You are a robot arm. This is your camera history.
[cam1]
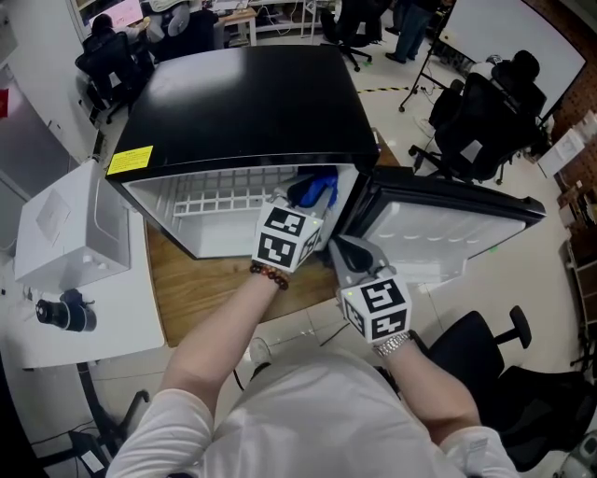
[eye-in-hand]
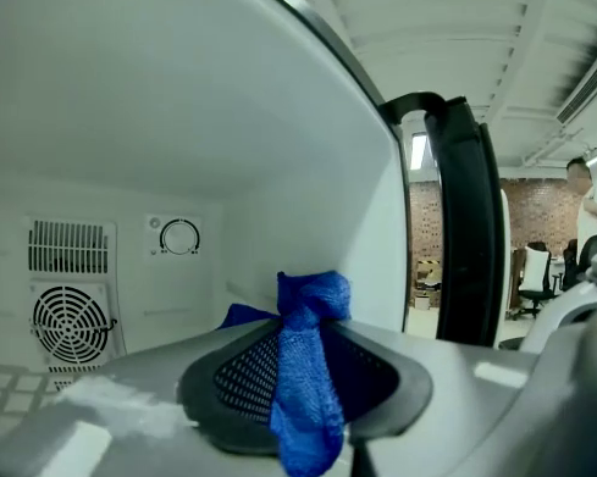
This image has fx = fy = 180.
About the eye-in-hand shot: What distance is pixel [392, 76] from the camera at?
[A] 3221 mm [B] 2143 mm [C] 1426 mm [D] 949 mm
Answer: C
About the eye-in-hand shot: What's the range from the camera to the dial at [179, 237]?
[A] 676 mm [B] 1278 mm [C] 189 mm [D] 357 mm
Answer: C
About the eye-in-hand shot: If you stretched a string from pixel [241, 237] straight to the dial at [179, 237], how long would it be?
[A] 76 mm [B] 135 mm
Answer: A
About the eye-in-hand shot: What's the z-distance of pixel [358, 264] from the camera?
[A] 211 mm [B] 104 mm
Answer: B
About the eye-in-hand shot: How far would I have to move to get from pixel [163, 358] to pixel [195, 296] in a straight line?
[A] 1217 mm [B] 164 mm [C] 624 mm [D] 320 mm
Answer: B
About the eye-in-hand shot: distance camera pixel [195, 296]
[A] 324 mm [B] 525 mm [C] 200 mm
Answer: C
